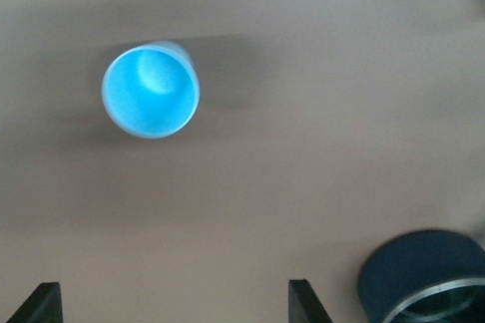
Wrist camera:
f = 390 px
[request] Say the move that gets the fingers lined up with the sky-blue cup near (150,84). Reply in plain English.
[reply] Adjust 3.9 cm to the left and 9.4 cm up.
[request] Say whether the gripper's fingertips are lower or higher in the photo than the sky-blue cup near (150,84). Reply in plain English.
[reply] The gripper's fingertips are lower in the photo.
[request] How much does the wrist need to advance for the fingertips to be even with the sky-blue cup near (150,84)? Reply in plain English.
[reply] Still 23.9 cm.
